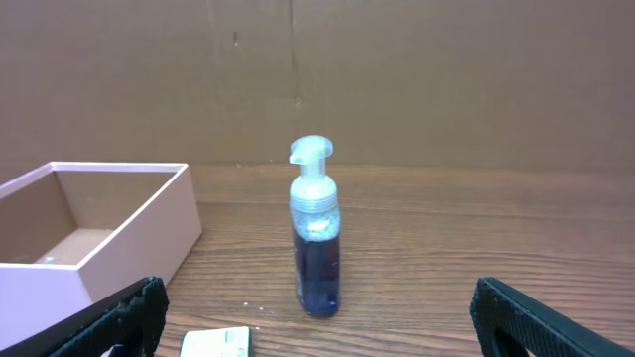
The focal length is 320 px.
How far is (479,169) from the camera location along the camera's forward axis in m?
0.598

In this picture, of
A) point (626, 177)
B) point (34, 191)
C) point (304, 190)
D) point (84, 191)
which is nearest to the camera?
point (304, 190)

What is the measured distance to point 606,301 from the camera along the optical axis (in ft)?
1.048

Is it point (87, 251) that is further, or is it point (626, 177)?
point (626, 177)

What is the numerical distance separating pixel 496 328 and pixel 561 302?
1.058 ft

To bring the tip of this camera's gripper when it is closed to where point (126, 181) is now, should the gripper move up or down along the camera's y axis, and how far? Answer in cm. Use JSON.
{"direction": "up", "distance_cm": 2.9}

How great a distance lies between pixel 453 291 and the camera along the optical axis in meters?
0.338

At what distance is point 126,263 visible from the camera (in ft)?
0.930

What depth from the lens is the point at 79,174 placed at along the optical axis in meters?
0.415

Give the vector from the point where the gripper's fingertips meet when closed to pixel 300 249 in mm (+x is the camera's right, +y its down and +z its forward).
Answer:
(-12, 27, 183)

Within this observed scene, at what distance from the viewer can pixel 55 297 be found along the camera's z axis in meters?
0.255

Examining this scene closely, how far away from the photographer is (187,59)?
0.580 m

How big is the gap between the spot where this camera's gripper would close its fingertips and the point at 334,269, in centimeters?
19.8

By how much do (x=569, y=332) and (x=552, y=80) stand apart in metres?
0.597

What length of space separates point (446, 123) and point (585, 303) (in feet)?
1.108

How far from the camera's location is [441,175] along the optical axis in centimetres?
58.6

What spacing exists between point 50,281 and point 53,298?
2.0 cm

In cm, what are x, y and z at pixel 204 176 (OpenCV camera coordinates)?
(-20.8, -0.2, 61.1)

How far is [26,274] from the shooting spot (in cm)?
24.7

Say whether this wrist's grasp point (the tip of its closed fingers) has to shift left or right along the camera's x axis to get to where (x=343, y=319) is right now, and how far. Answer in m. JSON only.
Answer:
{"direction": "right", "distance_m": 0.028}

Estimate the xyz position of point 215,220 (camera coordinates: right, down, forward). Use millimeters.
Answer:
(-145, 64, 471)

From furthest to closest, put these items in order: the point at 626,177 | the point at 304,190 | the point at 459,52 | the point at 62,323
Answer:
the point at 626,177 → the point at 459,52 → the point at 304,190 → the point at 62,323

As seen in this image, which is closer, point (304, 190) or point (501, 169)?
point (304, 190)

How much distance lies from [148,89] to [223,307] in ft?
1.567

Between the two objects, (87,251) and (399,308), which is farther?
(87,251)

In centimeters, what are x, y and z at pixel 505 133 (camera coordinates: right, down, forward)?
(33.6, -7.7, 56.3)

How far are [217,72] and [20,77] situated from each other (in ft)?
1.387
